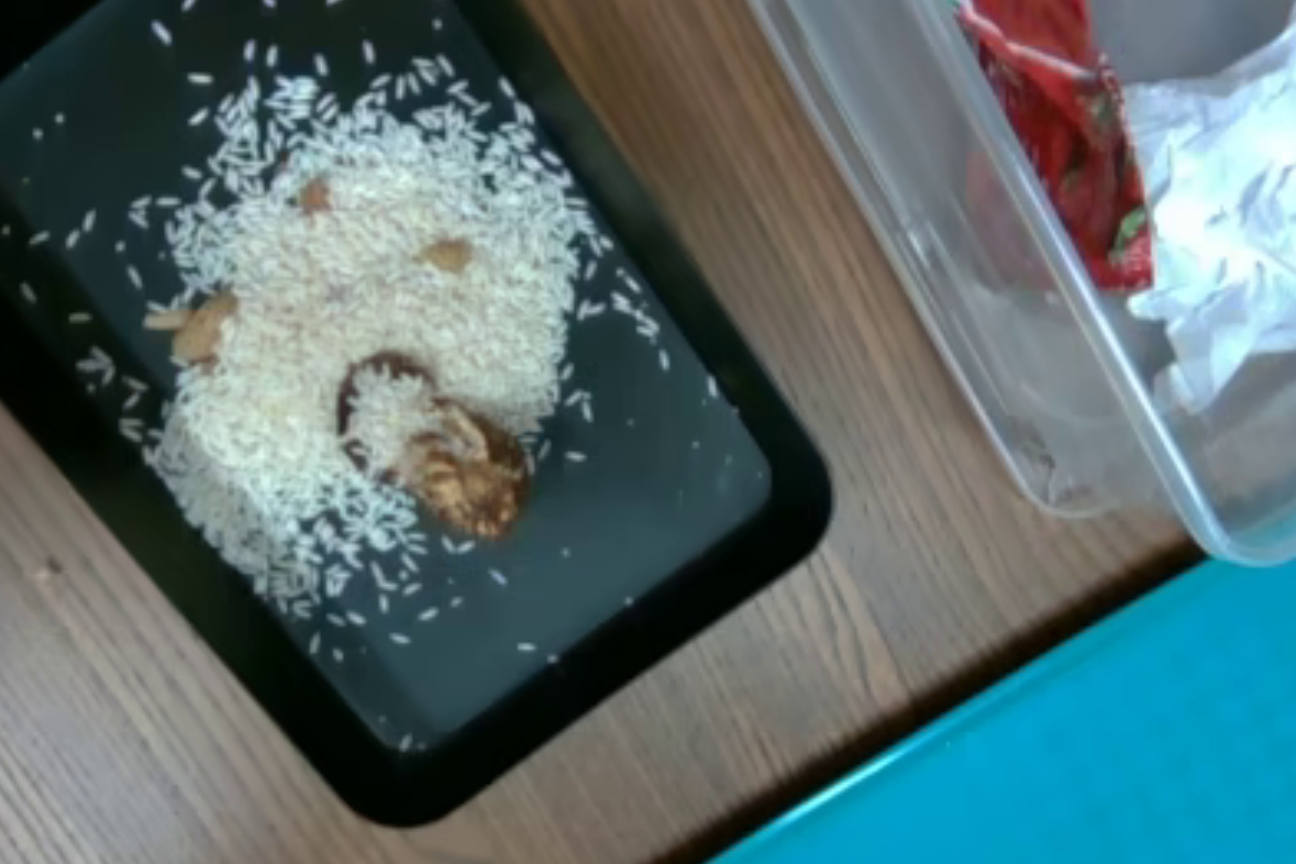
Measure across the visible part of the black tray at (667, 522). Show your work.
Actual size ≈ 19.9 cm
Edge pixels: (89, 504), (575, 94)
Size in the image = √((575 − 89)² + (504 − 94)²) = 636 px
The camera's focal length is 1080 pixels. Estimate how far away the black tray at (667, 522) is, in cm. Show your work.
Depth = focal length × actual size ÷ size in the image = 1080 × 19.9 ÷ 636 = 33.8 cm
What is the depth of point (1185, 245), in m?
0.337
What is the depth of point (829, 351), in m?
0.359
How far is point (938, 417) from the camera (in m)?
0.367
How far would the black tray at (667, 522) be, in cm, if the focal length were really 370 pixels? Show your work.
Depth = focal length × actual size ÷ size in the image = 370 × 19.9 ÷ 636 = 11.6 cm
